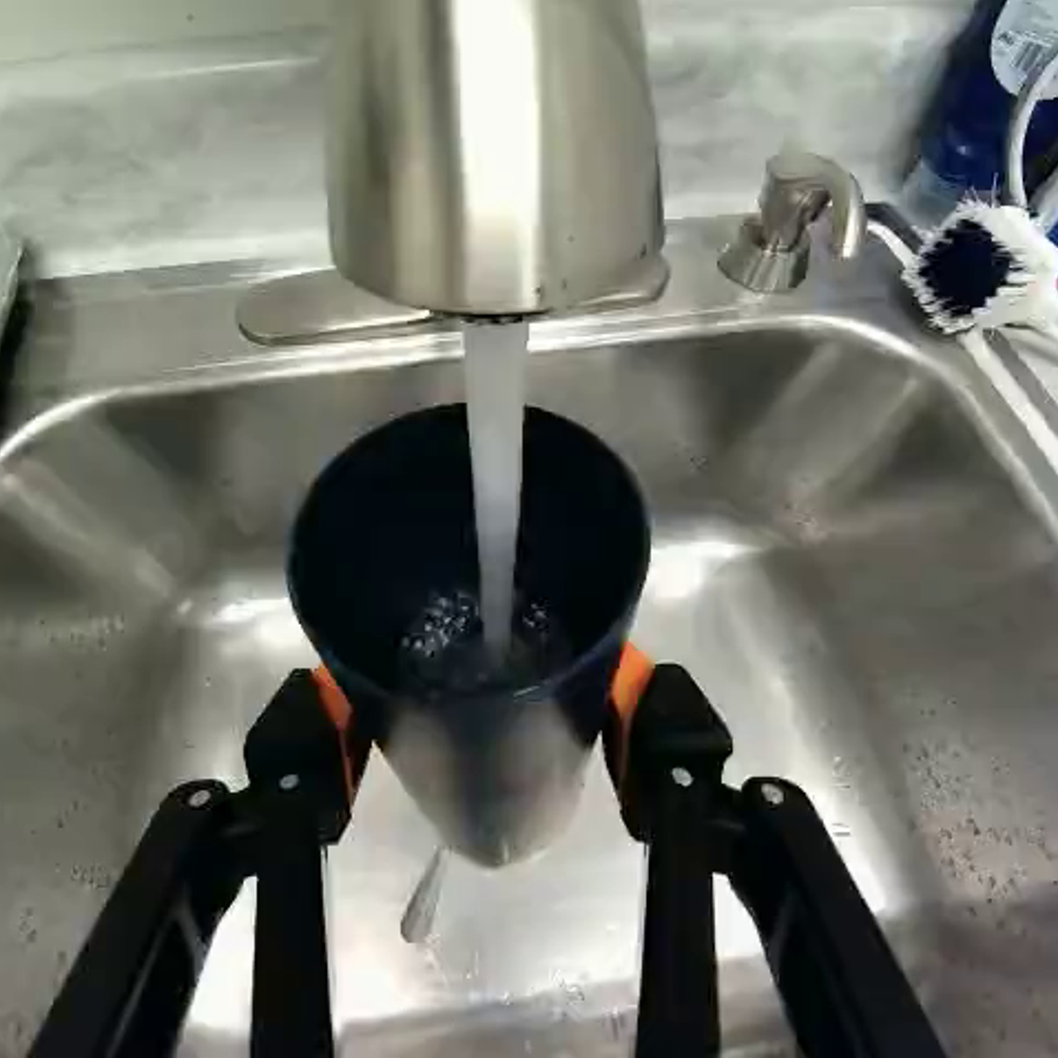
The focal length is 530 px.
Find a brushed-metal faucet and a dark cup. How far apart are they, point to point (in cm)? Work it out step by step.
Brushed-metal faucet: pixel (766, 260), depth: about 31.5 cm
Dark cup: pixel (359, 558), depth: about 13.9 cm
Offset in the image plane: about 27.0 cm
Depth offset = 31.5 - 13.9 = 17.6 cm
Distance = sqrt(offset in the image plane^2 + depth offset^2) = sqrt(27.0^2 + 17.6^2) = 32.2 cm
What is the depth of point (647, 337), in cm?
31.3
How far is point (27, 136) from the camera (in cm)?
28.4
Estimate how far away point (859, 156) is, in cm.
35.3
